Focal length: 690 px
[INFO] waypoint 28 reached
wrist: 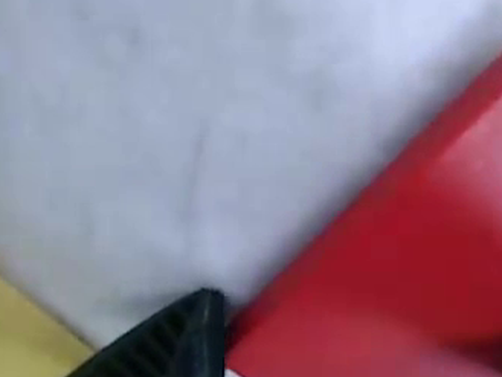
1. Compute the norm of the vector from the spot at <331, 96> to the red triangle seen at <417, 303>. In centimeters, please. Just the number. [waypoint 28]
3.5
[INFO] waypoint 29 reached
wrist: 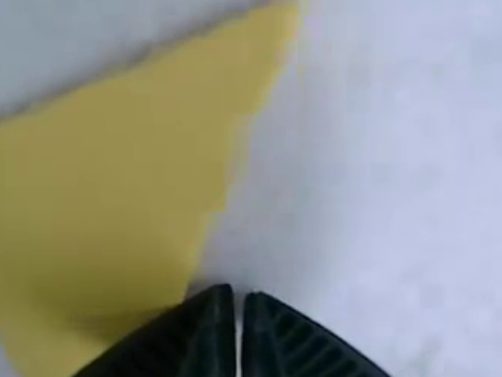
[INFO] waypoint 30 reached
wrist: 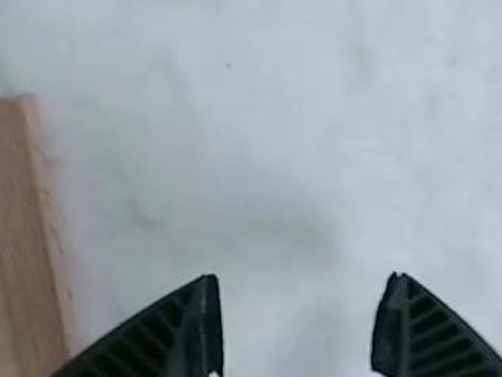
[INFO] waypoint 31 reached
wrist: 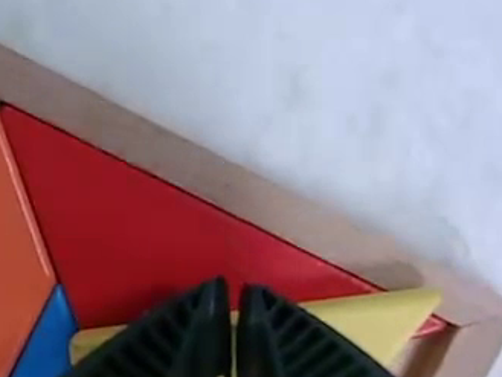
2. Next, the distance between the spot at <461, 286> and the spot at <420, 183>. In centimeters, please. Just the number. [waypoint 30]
2.3
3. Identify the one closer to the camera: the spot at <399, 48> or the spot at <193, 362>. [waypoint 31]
spot at <193, 362>
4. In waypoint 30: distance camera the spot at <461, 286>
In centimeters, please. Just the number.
14.1
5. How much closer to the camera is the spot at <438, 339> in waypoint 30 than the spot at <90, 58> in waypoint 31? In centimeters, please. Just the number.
3.2
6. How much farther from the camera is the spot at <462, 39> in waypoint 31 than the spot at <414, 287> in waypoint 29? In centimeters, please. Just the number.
2.2
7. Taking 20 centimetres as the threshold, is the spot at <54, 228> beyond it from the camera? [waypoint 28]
No
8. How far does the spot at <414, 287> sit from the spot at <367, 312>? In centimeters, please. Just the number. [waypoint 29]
0.9
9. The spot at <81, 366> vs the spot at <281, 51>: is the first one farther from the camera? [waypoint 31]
No
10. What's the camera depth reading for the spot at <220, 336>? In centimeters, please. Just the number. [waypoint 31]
12.0
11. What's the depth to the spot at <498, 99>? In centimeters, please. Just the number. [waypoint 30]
13.4
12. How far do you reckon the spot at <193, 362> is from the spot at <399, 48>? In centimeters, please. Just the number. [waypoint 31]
7.5
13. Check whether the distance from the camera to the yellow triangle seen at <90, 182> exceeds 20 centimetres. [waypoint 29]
No
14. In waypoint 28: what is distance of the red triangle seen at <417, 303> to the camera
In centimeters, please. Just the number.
10.5
